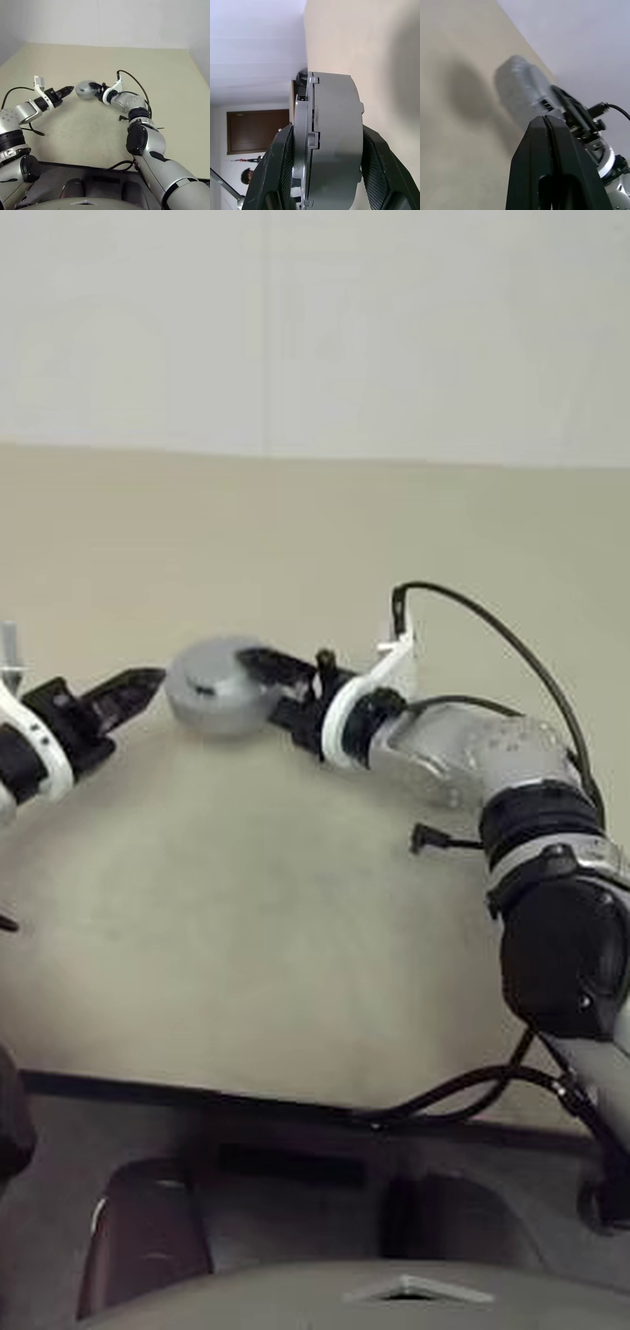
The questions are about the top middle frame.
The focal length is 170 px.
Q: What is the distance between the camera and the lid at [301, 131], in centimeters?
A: I'd estimate 8.5 centimeters.
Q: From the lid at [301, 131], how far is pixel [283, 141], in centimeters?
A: I'd say 1.1 centimeters.
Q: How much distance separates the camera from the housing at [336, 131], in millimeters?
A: Looks like 78 millimeters.
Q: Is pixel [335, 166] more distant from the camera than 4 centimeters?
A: Yes.
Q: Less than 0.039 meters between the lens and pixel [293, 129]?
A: No.
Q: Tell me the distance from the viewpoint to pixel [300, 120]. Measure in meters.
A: The depth is 0.085 meters.
